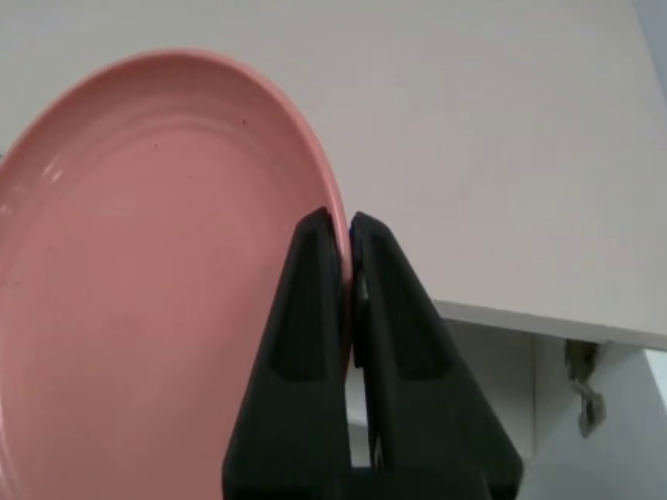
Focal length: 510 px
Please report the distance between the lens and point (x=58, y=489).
I'd say 15.2 cm.
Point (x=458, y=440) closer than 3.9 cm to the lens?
No
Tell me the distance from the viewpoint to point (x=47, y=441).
About 15.8 cm from the camera.
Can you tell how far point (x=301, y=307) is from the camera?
I'd estimate 8.9 cm.
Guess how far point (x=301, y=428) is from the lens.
Its depth is about 7.0 cm.
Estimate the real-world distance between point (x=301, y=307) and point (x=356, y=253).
approx 2.1 cm
